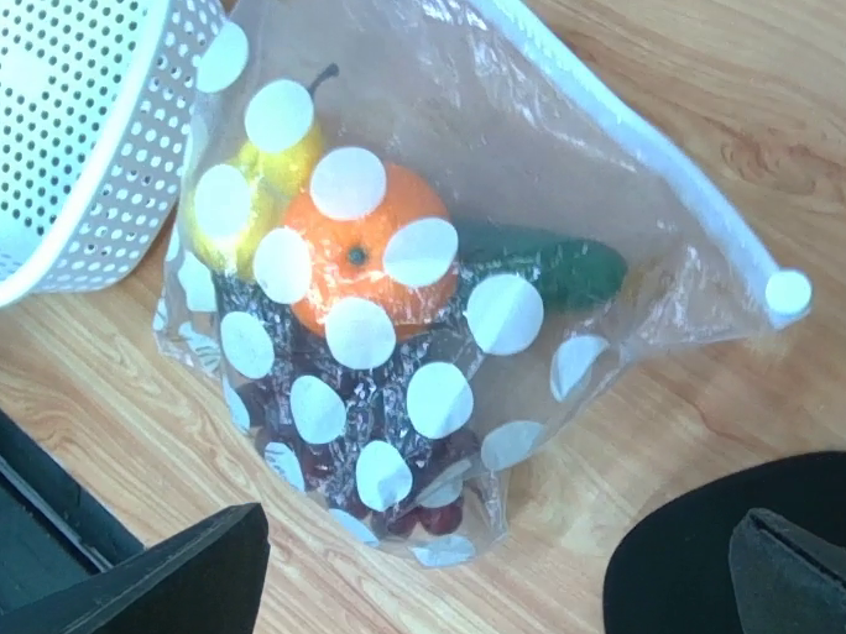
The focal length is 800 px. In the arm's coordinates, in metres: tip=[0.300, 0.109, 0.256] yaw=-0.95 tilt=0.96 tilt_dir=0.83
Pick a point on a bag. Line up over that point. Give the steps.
Bag: pixel (454, 239)
Spot straight below the gripper: (647, 485)
Error right in the image ≈ -0.057 m
Error up in the image ≈ 0.095 m
Image right, in the arm's axes = (cos(yaw), sin(yaw)) = (cos(-0.95), sin(-0.95)) = (0.582, -0.813)
Image up, in the arm's axes = (-sin(yaw), cos(yaw)) = (0.813, 0.582)
Move = error right * image right + error up * image up = -0.057 * (0.582, -0.813) + 0.095 * (0.813, 0.582) = (0.044, 0.102) m
Target = tip + move = (0.300, 0.109) + (0.044, 0.102) = (0.344, 0.211) m
Length of the move = sqrt(0.044^2 + 0.102^2) = 0.111 m
Lined up to begin with (within 0.02 m)? 0.111 >= 0.02, so no
